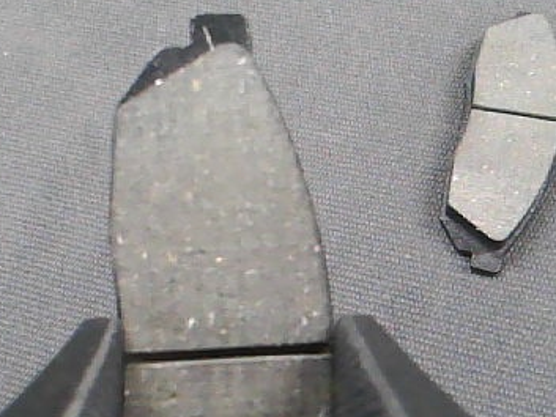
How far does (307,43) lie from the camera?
33.8cm

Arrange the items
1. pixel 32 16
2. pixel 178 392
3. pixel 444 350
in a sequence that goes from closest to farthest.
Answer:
pixel 178 392, pixel 444 350, pixel 32 16

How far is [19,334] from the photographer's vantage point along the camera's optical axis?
11.44 inches

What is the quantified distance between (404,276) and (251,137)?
17.9 cm

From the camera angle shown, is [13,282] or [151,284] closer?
[151,284]

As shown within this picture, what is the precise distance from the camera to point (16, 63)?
34.6 centimetres

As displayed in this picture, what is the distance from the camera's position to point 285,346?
118 mm

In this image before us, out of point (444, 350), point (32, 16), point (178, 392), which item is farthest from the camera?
point (32, 16)

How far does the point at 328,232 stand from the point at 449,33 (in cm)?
10.5

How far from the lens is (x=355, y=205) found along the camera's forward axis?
0.992 ft

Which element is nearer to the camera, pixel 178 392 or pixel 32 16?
pixel 178 392

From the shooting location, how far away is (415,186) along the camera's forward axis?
0.304 m

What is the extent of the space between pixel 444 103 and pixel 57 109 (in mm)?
164

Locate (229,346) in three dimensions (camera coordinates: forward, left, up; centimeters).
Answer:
(11.7, 0.7, -2.1)

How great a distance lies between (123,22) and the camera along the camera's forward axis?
351mm

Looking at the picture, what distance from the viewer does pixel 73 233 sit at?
307 millimetres

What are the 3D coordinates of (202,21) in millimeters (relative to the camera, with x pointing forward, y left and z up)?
(158, 15, 39)

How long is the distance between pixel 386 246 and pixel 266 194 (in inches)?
7.07

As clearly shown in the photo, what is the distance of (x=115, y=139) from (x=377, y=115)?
211 millimetres

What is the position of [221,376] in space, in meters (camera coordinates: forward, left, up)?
(0.117, 0.009, -0.025)

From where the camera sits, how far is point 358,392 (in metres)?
0.104

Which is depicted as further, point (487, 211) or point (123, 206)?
point (487, 211)

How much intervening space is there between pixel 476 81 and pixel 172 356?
22.3 centimetres
